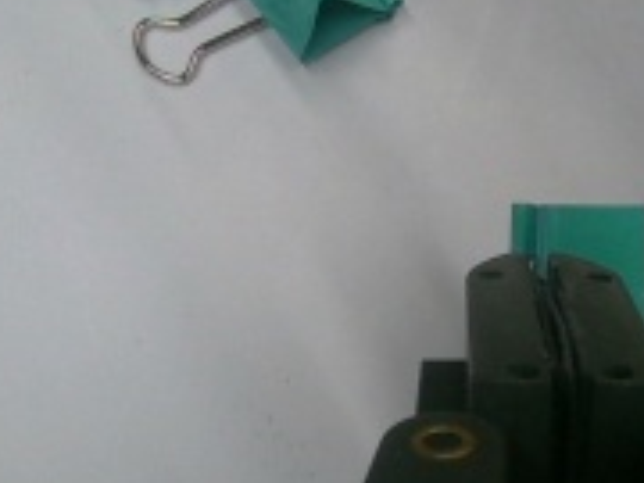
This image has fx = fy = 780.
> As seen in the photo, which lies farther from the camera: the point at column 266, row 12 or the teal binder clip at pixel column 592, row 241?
The point at column 266, row 12.
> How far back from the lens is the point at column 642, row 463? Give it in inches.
Approx. 2.9 inches.
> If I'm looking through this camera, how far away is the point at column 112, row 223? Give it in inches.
Approx. 6.8 inches.
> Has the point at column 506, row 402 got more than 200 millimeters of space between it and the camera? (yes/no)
No.
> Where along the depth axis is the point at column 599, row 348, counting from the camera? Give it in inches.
Approx. 3.3 inches.
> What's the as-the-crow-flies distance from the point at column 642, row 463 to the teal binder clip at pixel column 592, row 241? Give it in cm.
Approx. 6.4 centimeters.
